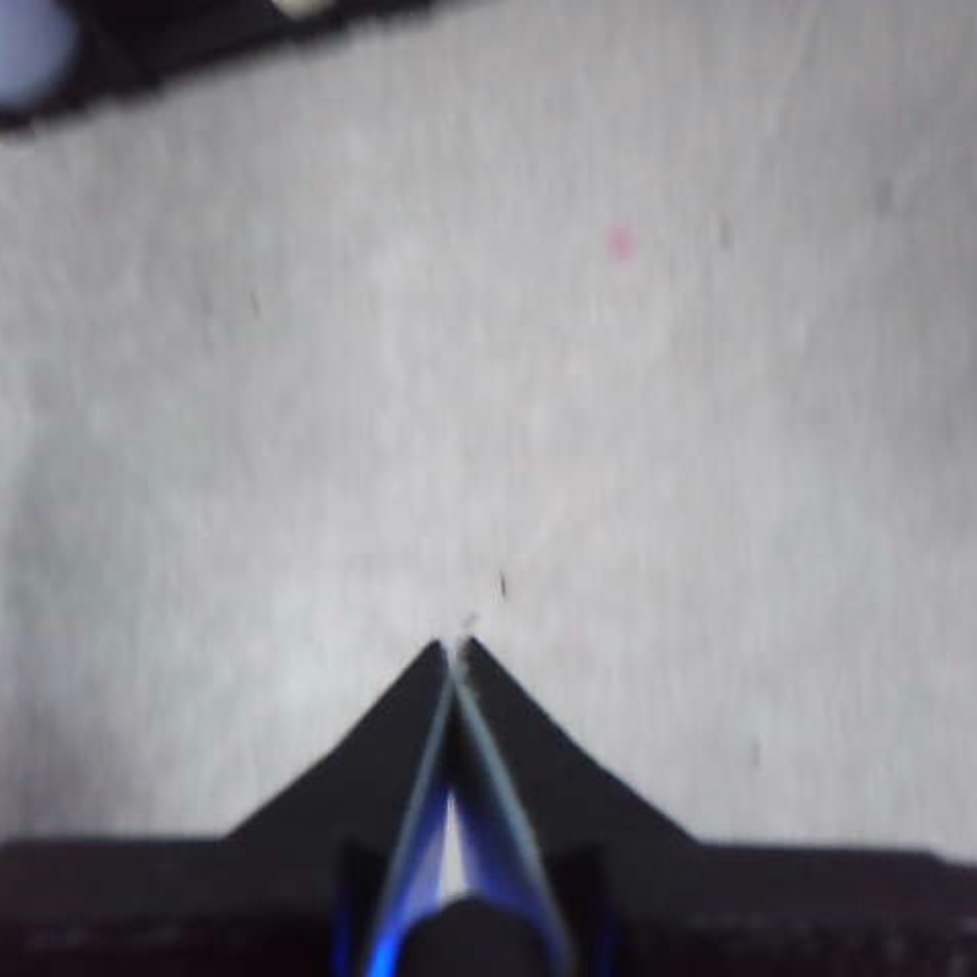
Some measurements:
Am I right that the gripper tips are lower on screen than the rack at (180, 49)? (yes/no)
Yes.
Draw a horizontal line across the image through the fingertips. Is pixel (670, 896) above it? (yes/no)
No.
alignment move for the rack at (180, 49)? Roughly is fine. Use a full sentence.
Along its own axes, the gripper should go toward the rack by 123 mm left and 105 mm up.
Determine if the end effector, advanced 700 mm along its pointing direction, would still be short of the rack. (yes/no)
No
